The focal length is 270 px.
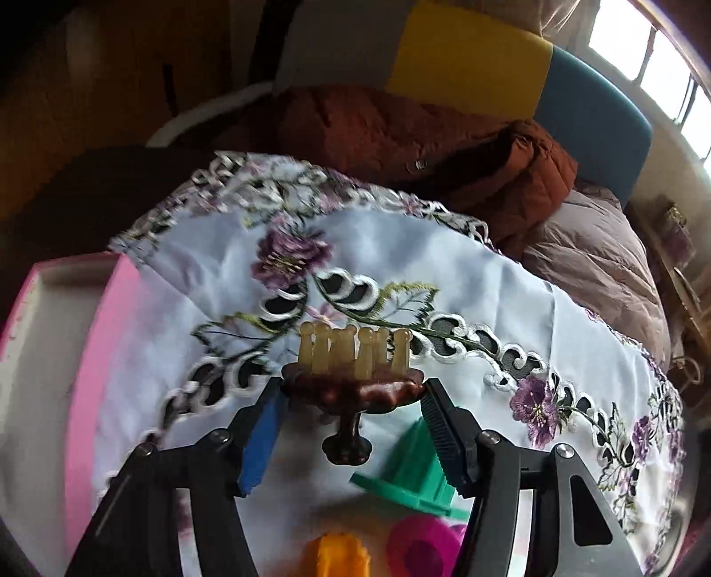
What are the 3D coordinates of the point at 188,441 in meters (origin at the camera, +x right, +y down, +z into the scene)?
(-0.097, 0.077, 0.126)

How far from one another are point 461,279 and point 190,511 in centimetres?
25.7

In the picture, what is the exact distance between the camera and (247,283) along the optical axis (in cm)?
19.2

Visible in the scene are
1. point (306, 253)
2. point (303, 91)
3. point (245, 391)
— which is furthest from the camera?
point (303, 91)

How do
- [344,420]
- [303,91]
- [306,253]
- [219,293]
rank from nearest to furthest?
[344,420]
[219,293]
[306,253]
[303,91]

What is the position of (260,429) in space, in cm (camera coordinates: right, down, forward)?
(-3.2, 4.1, 8.5)

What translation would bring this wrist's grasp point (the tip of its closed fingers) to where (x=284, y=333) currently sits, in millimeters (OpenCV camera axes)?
(-46, -22, 42)

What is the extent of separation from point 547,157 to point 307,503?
556 millimetres

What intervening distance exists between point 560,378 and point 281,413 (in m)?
0.22

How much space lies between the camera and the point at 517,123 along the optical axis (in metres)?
0.37

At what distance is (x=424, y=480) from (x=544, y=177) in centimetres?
47.2

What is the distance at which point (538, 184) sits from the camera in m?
0.34

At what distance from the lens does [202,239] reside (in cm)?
20.6

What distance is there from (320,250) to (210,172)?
0.578 feet

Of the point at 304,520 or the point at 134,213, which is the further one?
the point at 134,213

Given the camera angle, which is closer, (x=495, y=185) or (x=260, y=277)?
(x=260, y=277)

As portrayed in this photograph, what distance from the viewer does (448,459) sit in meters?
0.08

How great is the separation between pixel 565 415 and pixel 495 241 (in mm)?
289

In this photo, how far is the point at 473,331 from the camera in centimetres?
19.2

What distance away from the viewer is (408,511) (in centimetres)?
12.5

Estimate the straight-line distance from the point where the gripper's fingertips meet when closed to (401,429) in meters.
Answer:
0.05

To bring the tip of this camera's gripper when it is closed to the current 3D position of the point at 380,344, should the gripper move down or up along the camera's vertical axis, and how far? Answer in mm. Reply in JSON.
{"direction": "up", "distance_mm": 21}

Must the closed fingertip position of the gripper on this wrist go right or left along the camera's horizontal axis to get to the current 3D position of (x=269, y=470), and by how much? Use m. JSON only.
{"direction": "left", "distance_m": 0.048}

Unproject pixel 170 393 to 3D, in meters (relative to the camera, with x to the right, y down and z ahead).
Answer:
(-0.120, 0.054, 0.143)

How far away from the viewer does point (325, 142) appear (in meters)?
0.39

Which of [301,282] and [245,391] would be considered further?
[301,282]

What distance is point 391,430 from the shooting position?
15.0 cm
